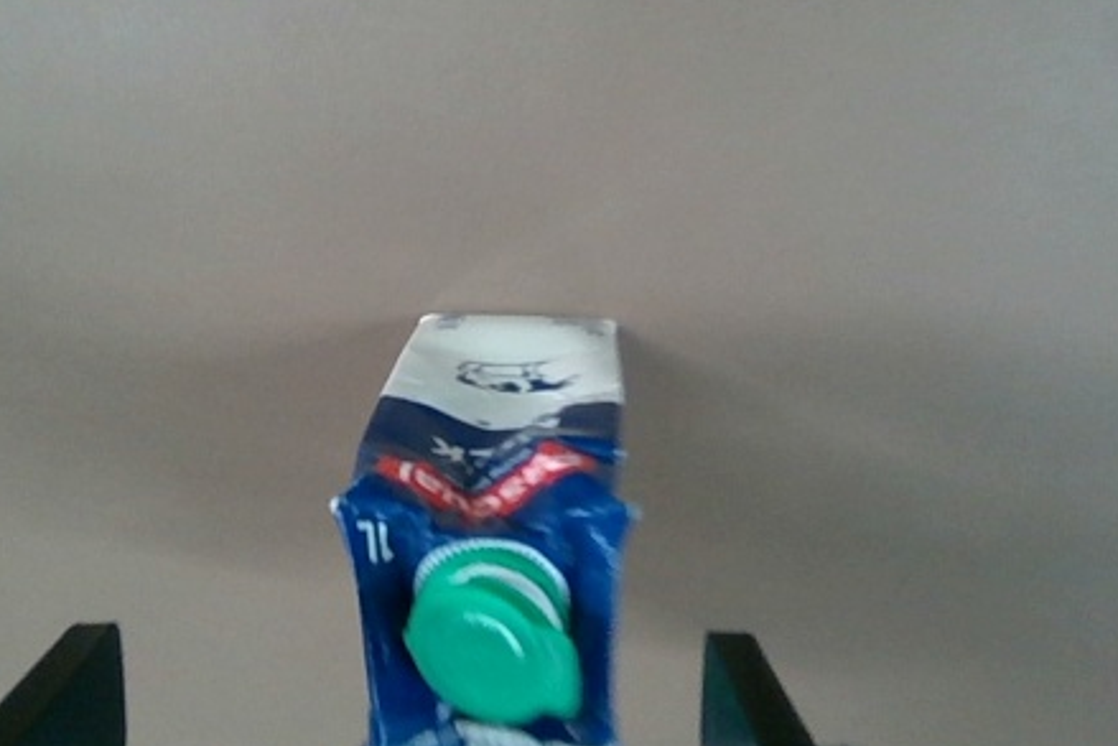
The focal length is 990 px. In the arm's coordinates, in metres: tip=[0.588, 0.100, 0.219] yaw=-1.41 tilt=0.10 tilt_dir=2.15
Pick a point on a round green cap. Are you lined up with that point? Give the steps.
Round green cap: pixel (490, 642)
Going straight down, the gripper lands at: (440, 593)
Error right in the image ≈ 0.010 m
Error up in the image ≈ -0.009 m
Image right, in the arm's axes = (cos(yaw), sin(yaw)) = (cos(-1.41), sin(-1.41)) = (0.160, -0.987)
Image up, in the arm's axes = (-sin(yaw), cos(yaw)) = (0.987, 0.160)
Move = error right × image right + error up × image up = 0.010 × (0.160, -0.987) + (-0.009) × (0.987, 0.160) = (-0.007, -0.011) m
New position = tip + move = (0.588, 0.100) + (-0.007, -0.011) = (0.581, 0.089) m
Distance to move = √((-0.007)² + (-0.011)²) = 0.013 m
Lined up (within 0.02 m)? 0.013 < 0.02, so yes
